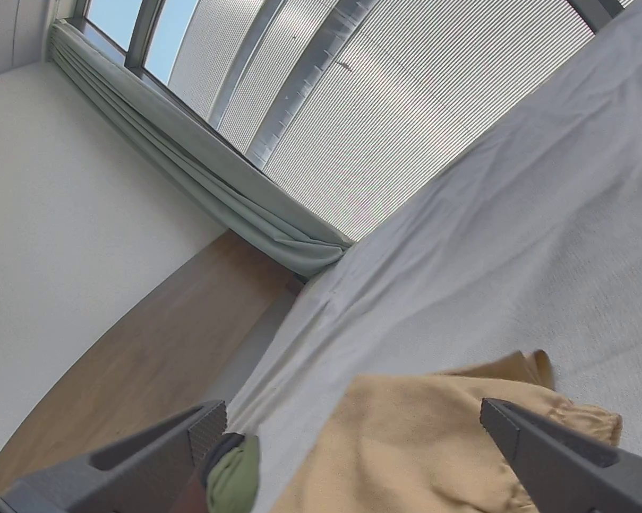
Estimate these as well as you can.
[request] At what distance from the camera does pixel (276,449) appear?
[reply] 35.0 cm.
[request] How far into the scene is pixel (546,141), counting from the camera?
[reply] Looks like 32.2 cm.
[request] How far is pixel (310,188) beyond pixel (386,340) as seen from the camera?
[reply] My estimate is 83.4 cm.
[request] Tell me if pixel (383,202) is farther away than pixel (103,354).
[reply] yes
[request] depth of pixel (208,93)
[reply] Maybe 116.8 cm.
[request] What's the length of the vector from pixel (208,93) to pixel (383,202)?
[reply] Somewhere around 97.3 cm.
